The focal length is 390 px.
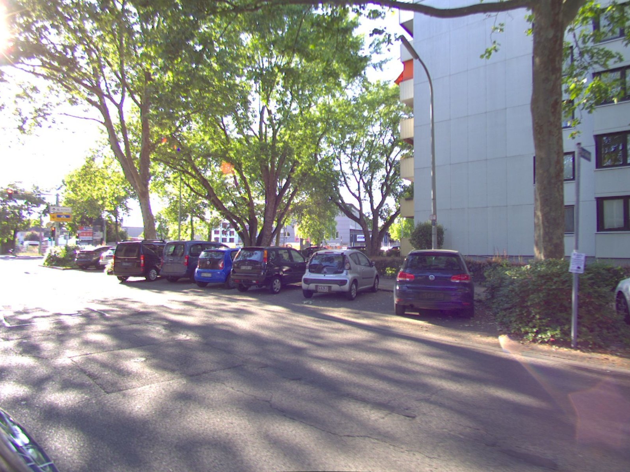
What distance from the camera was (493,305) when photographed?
9.50 metres

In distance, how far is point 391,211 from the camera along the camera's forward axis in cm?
4618

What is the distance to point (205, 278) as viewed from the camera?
14.4 m

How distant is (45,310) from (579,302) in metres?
11.1

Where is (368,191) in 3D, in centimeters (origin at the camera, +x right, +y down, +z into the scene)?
(635, -514, 4601)

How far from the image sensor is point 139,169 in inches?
1002

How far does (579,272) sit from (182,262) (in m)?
13.8

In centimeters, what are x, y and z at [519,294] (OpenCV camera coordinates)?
(367, 102, 697)

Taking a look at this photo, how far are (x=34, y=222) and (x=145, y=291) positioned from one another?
2613 inches

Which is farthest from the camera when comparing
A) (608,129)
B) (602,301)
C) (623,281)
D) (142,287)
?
(608,129)

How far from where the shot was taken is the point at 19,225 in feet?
198

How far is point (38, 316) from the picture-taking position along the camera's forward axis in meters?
8.42

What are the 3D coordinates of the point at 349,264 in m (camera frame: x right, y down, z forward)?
(1.01, 0.81, 11.36)

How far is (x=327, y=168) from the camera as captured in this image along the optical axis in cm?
4150

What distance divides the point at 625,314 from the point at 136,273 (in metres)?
16.8

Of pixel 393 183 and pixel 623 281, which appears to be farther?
pixel 393 183

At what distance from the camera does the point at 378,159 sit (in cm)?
5006

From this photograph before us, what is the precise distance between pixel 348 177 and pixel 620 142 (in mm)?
27579

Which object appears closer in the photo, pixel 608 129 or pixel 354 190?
pixel 608 129

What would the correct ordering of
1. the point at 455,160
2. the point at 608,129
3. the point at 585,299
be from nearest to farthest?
the point at 585,299 → the point at 608,129 → the point at 455,160

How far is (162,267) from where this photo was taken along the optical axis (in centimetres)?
1669

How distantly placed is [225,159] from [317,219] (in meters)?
29.1

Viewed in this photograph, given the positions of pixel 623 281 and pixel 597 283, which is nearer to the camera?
pixel 597 283
